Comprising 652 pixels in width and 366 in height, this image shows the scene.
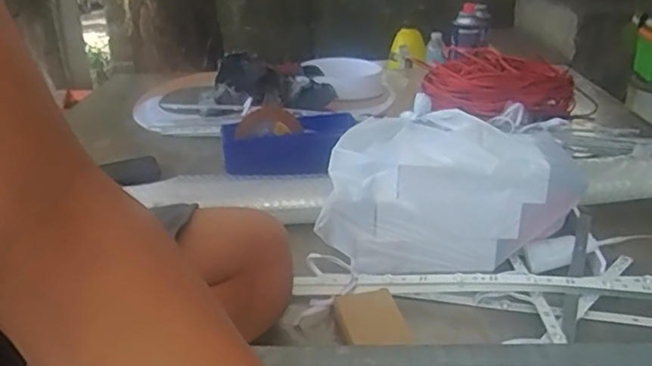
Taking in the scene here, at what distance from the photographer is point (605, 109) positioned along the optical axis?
3.835 ft

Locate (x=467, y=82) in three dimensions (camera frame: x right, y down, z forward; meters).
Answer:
(0.270, -0.193, 1.127)

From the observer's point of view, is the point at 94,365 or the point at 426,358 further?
the point at 426,358

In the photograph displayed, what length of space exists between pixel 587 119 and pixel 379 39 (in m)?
0.983

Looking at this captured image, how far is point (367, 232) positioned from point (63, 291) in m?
0.484

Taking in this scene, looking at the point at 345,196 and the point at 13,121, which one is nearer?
the point at 13,121

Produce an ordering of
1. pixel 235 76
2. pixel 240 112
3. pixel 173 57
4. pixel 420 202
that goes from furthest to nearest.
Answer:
1. pixel 173 57
2. pixel 235 76
3. pixel 240 112
4. pixel 420 202

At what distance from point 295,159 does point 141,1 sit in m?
1.458

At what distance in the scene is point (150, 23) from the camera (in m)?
2.062

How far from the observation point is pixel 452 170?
0.647m

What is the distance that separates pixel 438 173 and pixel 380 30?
141.9cm

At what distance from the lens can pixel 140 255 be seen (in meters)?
0.238

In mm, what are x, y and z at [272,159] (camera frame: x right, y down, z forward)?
(-76, -33, 841)

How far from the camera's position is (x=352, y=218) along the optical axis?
684 millimetres

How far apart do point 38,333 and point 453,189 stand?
19.48 inches

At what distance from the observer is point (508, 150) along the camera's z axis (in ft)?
2.126

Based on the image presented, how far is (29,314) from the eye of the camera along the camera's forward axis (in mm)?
230

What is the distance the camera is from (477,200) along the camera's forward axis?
25.65 inches

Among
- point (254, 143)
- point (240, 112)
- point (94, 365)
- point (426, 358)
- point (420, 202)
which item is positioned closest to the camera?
point (94, 365)

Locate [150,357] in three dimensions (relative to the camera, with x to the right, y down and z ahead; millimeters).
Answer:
(-63, 62, 211)

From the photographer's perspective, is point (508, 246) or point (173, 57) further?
point (173, 57)

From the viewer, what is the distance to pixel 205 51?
2082 mm

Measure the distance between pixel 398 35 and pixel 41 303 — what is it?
5.731ft
